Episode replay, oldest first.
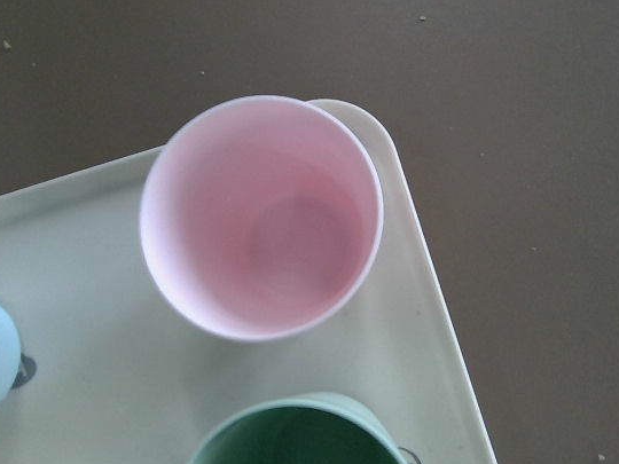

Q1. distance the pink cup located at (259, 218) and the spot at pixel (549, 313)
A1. 13.7 centimetres.

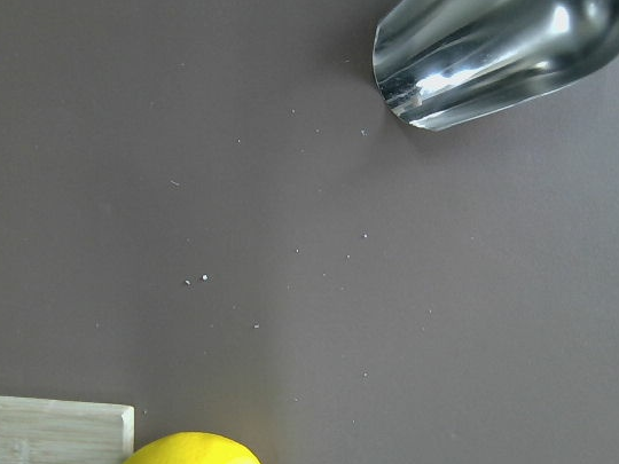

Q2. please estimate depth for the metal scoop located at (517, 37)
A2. 28.8 centimetres.

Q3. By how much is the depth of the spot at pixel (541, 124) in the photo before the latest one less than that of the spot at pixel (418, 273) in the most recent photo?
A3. 8.8 centimetres.

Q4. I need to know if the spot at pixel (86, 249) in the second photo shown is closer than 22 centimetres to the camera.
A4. Nope.

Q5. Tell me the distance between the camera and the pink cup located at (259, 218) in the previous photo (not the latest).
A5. 24.6 centimetres.

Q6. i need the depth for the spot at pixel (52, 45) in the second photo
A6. 33.3 centimetres.

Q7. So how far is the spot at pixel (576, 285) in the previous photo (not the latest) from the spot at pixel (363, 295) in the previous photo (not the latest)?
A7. 9.4 centimetres.

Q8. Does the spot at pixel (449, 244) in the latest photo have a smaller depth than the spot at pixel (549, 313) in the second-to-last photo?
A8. Nope.

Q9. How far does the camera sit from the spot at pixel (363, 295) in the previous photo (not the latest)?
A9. 23.9 centimetres.

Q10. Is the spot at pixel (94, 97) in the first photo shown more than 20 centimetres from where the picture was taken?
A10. Yep.

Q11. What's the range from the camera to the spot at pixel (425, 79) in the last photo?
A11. 30.5 centimetres.

